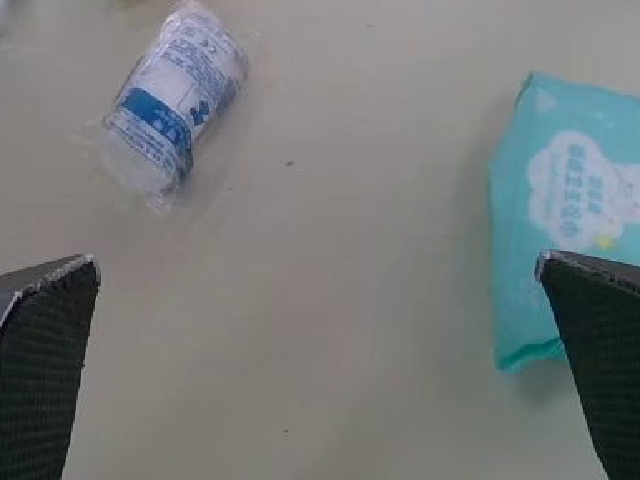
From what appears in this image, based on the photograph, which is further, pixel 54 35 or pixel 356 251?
pixel 54 35

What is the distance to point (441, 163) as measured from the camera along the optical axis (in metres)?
0.21

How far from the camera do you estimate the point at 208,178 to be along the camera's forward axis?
204mm

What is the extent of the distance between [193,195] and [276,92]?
0.182ft

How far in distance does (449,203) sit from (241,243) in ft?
0.20

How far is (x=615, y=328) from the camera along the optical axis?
0.09 m

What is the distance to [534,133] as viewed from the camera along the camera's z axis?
183mm

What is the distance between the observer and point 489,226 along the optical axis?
19.0cm

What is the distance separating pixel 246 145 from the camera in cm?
21.4

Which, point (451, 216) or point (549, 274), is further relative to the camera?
point (451, 216)

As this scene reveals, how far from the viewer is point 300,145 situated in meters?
0.21

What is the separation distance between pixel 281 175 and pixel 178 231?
38mm

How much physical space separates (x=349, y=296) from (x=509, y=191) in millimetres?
50

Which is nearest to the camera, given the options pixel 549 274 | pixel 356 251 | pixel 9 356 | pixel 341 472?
pixel 9 356

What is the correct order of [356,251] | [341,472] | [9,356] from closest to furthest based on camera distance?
[9,356]
[341,472]
[356,251]

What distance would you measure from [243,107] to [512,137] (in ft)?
0.30

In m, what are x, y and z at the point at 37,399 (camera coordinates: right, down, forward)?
(-0.033, 0.018, 0.072)

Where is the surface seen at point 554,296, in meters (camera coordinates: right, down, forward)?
(0.035, 0.009, 0.102)

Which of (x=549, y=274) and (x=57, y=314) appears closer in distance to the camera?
(x=57, y=314)

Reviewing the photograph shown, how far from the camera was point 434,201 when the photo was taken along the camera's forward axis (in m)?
0.20

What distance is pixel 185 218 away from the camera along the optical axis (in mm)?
193

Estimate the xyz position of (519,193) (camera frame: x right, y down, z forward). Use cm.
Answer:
(5.1, -1.2, 17.3)
